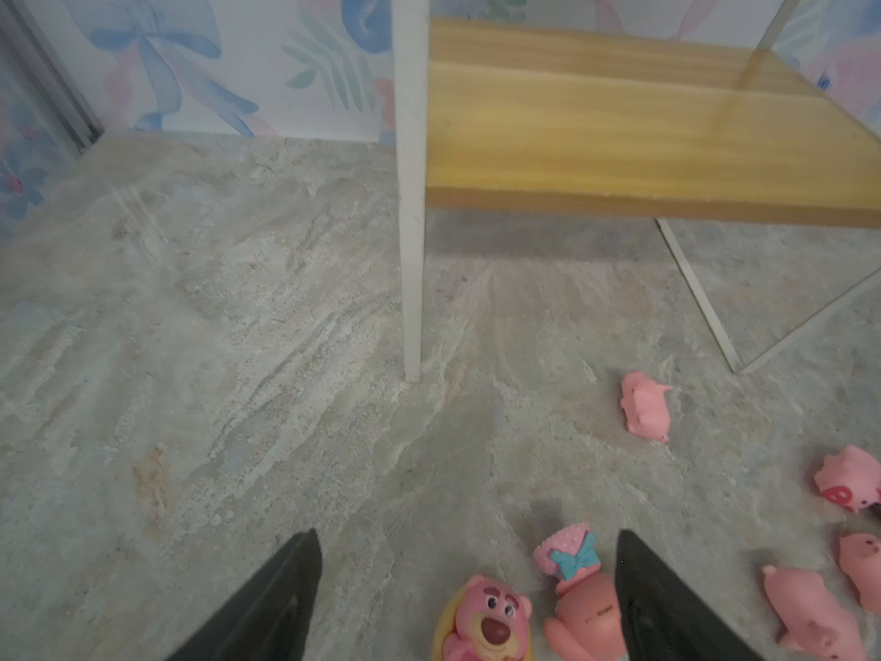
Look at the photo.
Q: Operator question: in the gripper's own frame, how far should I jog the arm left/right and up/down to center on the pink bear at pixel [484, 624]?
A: right 0.009 meters and down 0.114 meters
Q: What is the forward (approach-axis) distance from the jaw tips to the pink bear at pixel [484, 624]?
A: ~0.041 meters
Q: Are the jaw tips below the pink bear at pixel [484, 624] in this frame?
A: no
